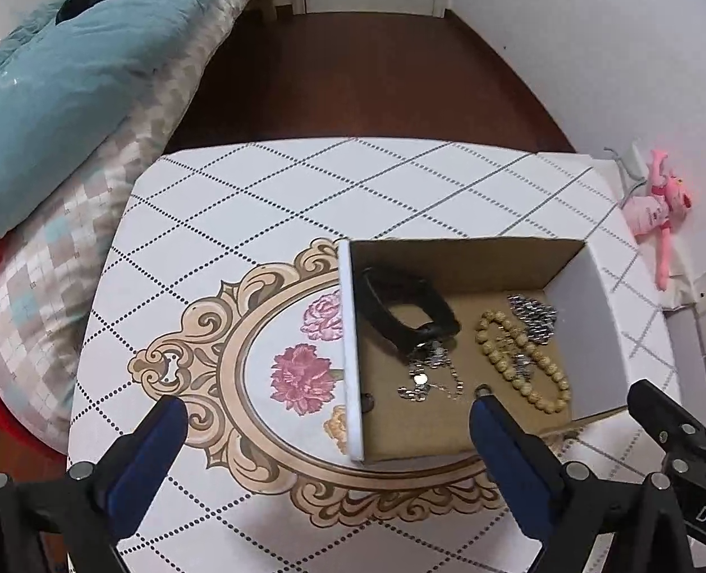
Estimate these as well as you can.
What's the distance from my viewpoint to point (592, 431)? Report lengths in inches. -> Somewhere near 8.3 inches.
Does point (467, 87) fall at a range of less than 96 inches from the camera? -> Yep.
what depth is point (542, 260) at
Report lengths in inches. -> It's 8.8 inches away.
